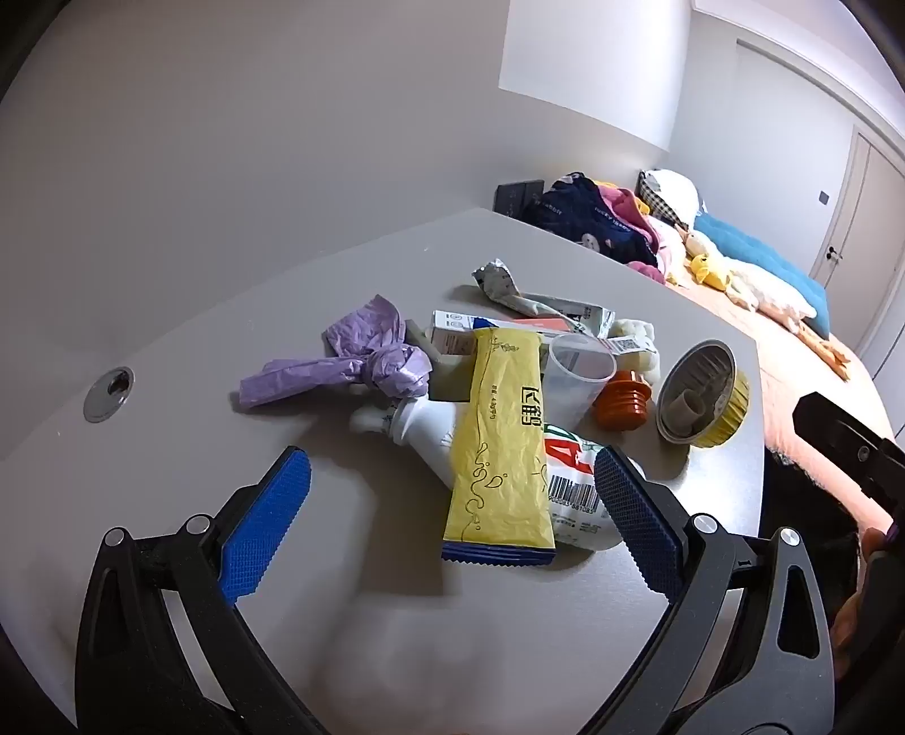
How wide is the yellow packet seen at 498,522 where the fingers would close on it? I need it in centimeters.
4.4 cm
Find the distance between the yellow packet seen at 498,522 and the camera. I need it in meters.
0.133 m
